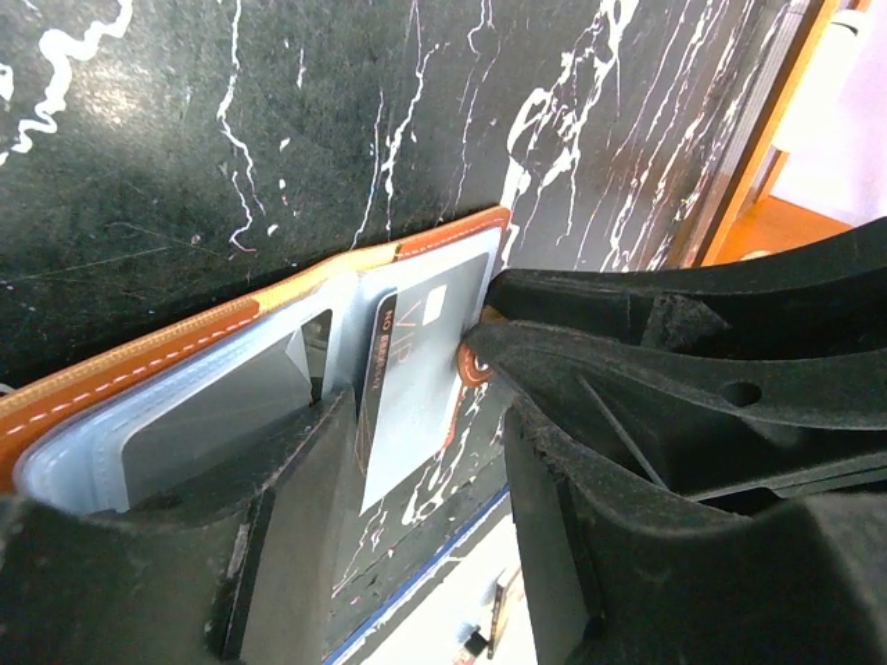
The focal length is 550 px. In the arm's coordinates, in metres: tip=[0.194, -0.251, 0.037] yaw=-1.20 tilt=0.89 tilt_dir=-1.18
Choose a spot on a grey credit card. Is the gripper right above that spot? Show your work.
Grey credit card: at (423, 319)
Going straight down, the gripper lands at: (393, 381)
Error right in the image: about 0.015 m
Error up in the image: about 0.012 m
Image right, in the arm's axes = (cos(yaw), sin(yaw)) = (cos(-1.20), sin(-1.20)) = (0.362, -0.932)
Image up, in the arm's axes = (-sin(yaw), cos(yaw)) = (0.932, 0.362)
Move = error right * image right + error up * image up = 0.015 * (0.362, -0.932) + 0.012 * (0.932, 0.362) = (0.017, -0.010) m
Target = tip + move = (0.194, -0.251) + (0.017, -0.010) = (0.211, -0.261) m
Length of the move = sqrt(0.017^2 + (-0.010)^2) = 0.01972 m
Lined up (within 0.02 m)? 0.01972 < 0.02, so yes
